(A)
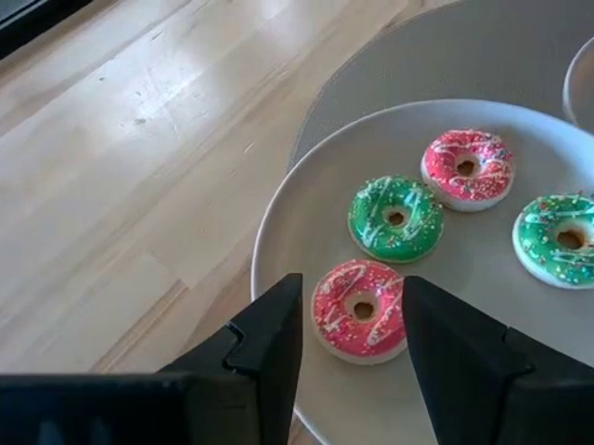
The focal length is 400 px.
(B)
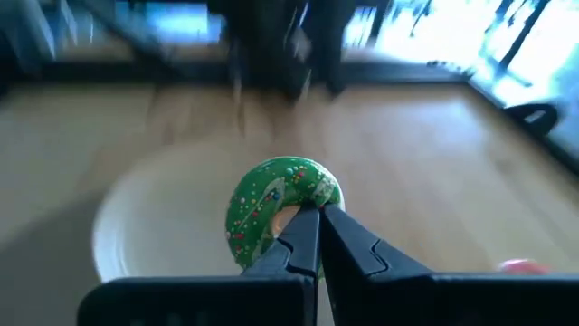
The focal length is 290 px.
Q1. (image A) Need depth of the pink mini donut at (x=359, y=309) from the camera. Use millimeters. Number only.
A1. 197

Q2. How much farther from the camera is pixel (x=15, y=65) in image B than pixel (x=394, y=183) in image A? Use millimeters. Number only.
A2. 168

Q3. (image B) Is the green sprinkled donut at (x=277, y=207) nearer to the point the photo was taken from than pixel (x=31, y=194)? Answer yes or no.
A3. Yes.

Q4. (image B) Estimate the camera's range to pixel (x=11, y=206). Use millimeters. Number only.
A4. 273

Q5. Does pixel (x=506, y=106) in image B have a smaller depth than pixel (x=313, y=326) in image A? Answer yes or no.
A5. No.

